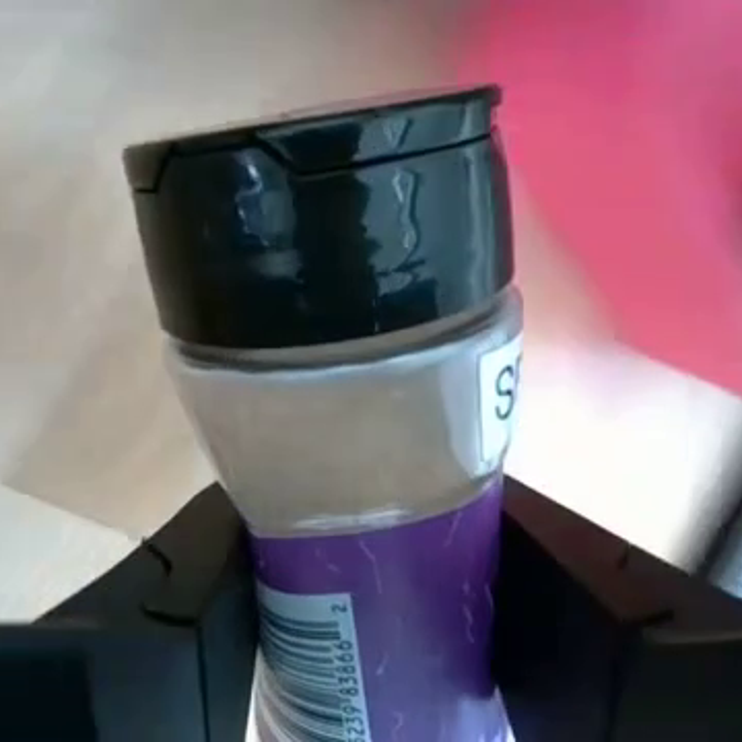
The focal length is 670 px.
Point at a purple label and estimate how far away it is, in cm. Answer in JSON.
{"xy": [378, 598], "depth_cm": 7.3}
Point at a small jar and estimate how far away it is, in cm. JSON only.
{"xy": [326, 223], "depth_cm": 6.0}
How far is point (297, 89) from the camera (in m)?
0.164
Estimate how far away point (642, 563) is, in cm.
6.9
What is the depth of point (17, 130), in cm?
13.2
